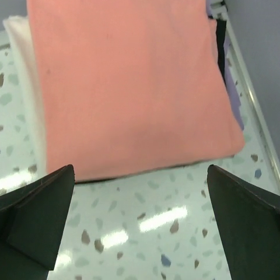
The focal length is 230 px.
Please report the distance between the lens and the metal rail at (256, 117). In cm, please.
Approximately 38.9 centimetres.
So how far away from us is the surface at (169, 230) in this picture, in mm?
About 348 millimetres.
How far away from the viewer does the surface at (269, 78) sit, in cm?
36.8 centimetres from the camera.
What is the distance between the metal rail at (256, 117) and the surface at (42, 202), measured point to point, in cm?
Estimated: 38.2 centimetres.
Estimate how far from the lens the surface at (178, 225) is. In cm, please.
Around 35.0 centimetres.
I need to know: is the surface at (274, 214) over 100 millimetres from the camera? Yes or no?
no
